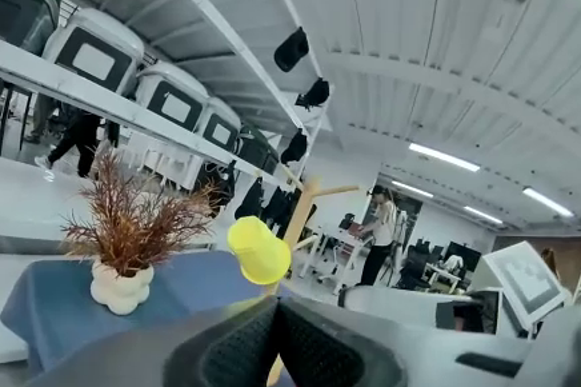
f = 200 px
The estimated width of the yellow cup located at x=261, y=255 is 5.5 cm.
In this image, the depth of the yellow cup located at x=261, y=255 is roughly 22.3 cm.
